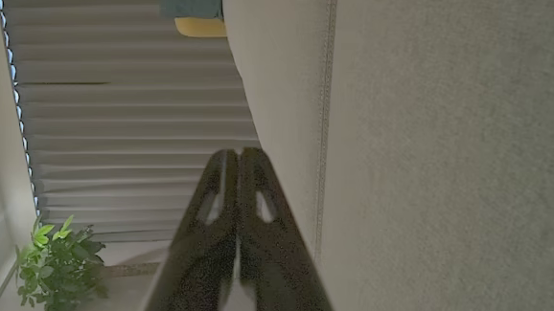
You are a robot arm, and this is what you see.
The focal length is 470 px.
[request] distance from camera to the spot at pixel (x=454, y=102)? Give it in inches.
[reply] about 8 inches
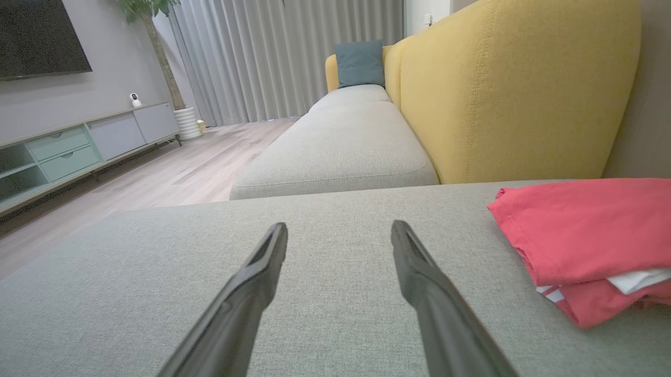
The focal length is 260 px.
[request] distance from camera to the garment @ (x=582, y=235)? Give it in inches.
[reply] about 8 inches
